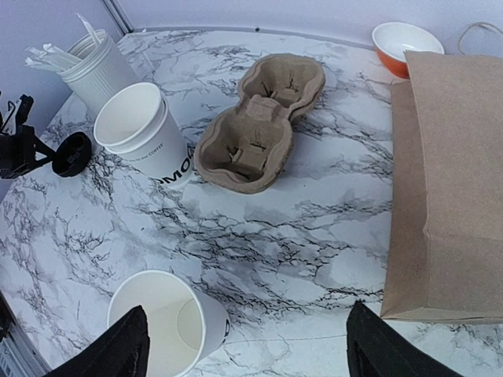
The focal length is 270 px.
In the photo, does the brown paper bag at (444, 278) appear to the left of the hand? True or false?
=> False.
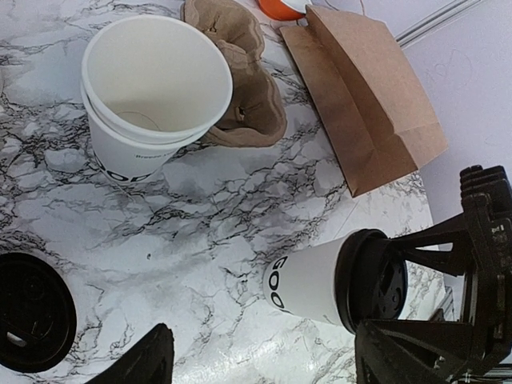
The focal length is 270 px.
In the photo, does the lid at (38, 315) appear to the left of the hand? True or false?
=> True.
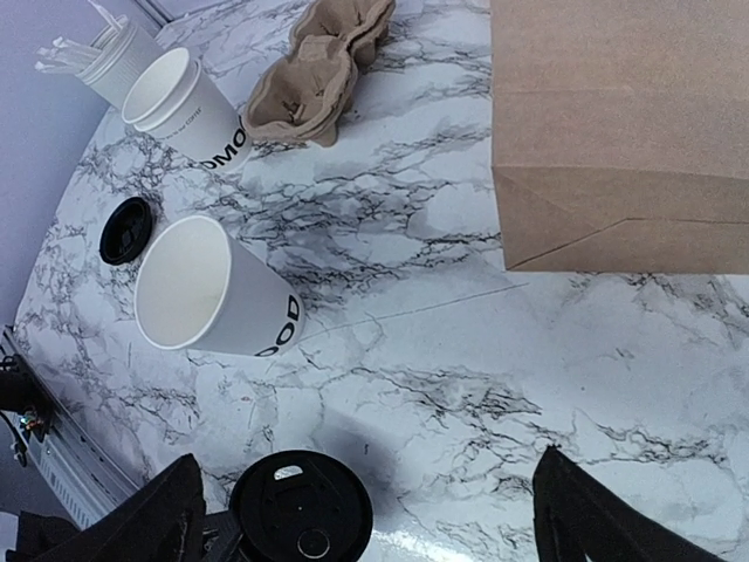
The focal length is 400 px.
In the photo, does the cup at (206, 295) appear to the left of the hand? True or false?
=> True.
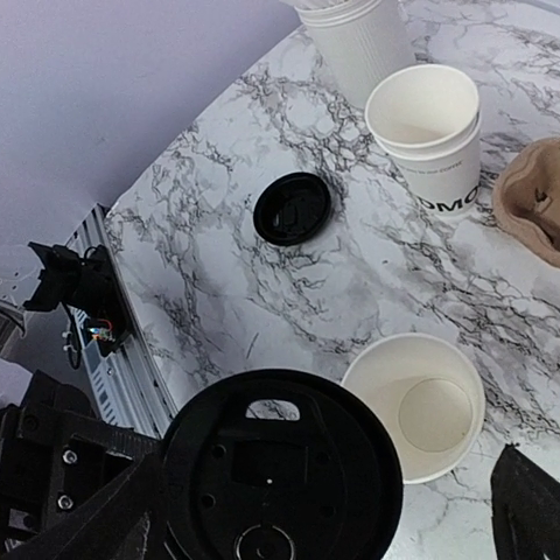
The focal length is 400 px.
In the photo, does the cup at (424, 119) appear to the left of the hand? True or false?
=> False.
